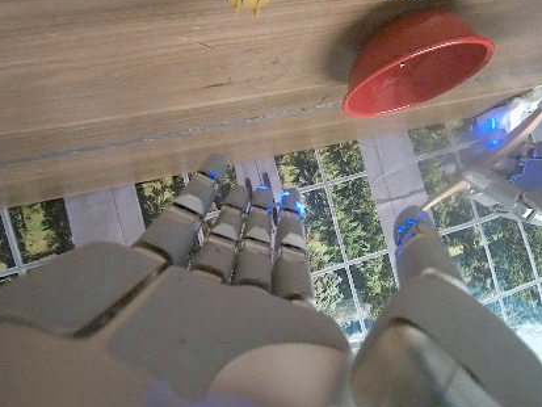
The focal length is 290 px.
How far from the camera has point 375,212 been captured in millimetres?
750

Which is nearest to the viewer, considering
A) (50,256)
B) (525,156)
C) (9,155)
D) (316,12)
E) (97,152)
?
(316,12)

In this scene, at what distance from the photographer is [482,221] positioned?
75.9cm

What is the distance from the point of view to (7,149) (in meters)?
0.415

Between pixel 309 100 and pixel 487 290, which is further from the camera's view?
pixel 487 290

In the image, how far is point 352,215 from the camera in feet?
2.445

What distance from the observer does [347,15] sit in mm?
281

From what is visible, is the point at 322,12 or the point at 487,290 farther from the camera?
the point at 487,290

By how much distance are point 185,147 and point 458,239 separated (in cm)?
71.4

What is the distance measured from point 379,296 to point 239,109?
554mm

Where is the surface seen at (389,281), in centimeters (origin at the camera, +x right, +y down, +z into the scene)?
(30.9, 18.8, 72.9)

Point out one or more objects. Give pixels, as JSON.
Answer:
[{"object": "bowl", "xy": [419, 63]}, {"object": "toothbrush", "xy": [452, 192]}]

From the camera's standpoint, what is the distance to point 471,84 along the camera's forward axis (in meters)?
0.534

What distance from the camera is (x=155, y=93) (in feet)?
1.158

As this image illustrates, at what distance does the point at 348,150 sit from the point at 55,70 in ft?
2.043

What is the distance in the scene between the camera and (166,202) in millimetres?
724

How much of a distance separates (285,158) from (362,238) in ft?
0.905

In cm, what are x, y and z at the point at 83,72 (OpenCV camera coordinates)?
(-17.1, -11.0, 29.5)
